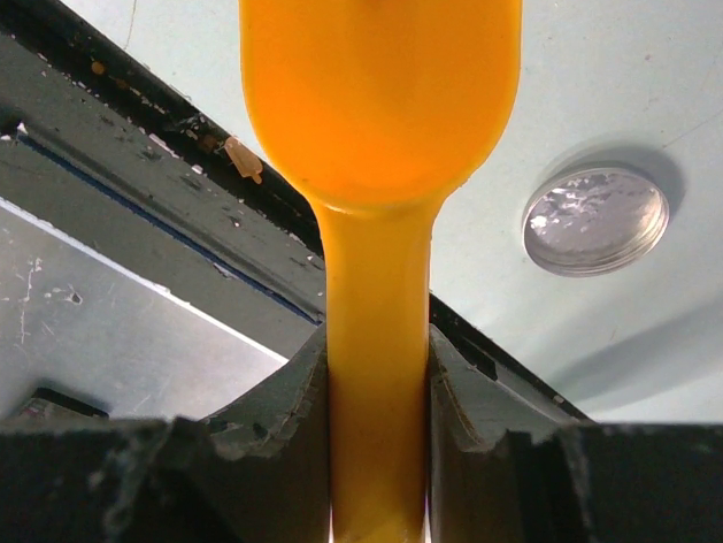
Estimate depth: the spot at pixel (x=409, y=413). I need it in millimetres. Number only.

108

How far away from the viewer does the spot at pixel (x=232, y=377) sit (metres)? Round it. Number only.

0.48

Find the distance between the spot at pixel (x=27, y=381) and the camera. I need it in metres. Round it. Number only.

0.51

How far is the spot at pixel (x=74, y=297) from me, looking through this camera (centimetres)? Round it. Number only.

41

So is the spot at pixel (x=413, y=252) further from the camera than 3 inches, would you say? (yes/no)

yes

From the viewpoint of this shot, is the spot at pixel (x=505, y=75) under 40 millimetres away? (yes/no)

no

